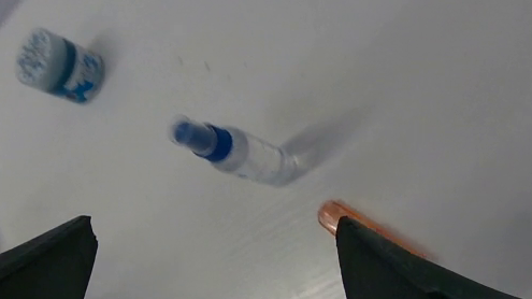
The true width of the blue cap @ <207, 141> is 1.9 cm.
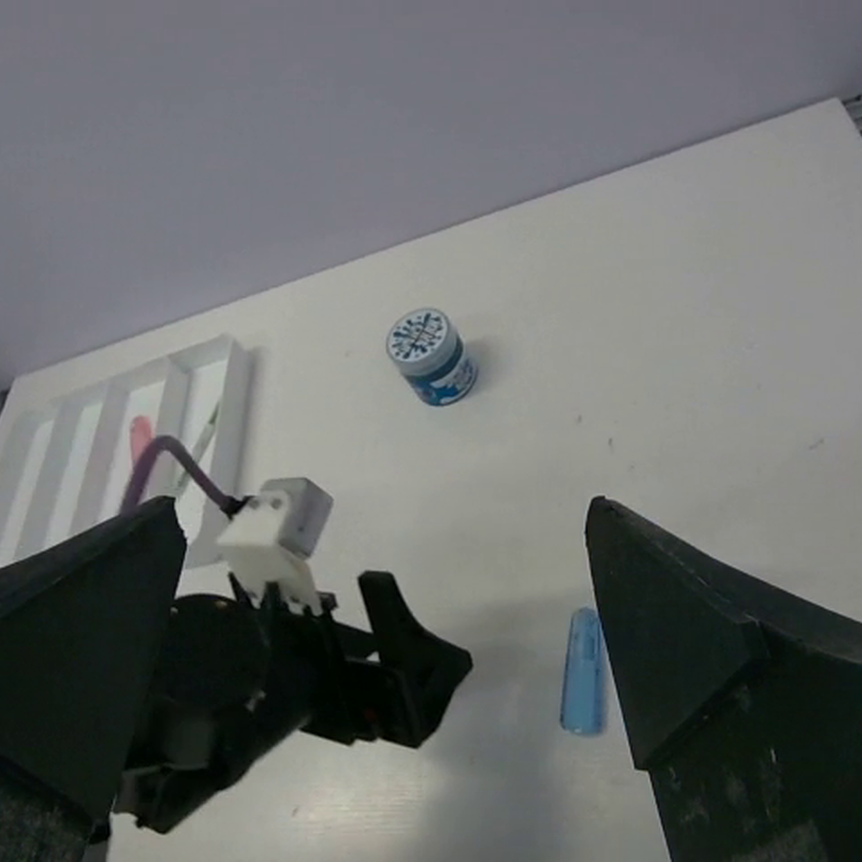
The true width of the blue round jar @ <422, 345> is 6.1 cm.
